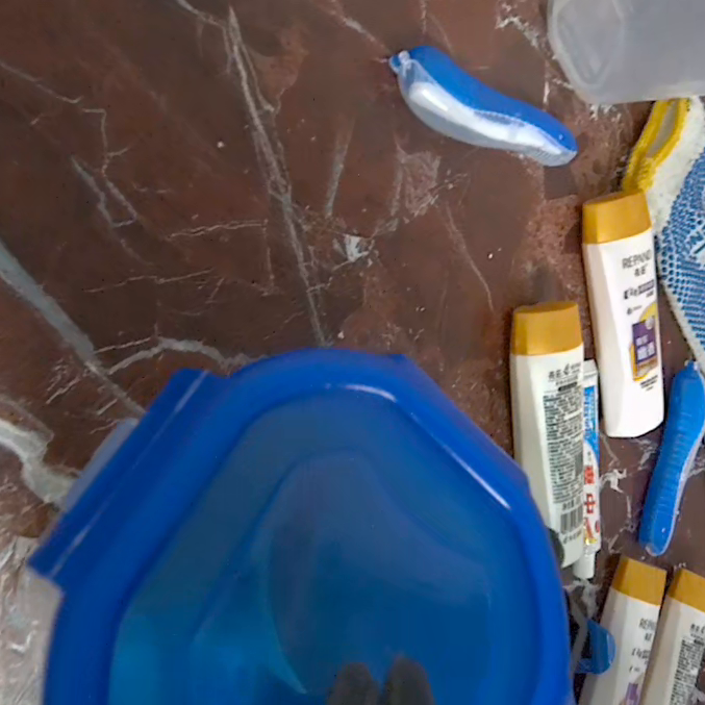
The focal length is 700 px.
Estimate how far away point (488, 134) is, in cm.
30.0
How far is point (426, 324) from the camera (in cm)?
30.5
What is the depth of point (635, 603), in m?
0.391
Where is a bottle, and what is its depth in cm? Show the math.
Pixel: (623, 284)
Edges: (612, 194), (639, 435)
Apparent size = sqrt((639 - 612)^2 + (435 - 194)^2) = 243 px
Actual size ≈ 12.1 cm
Depth = focal length * actual size / apparent size = 700 * 12.1 / 243 = 34.9 cm
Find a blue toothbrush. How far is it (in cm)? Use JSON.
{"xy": [685, 393], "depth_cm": 42.2}
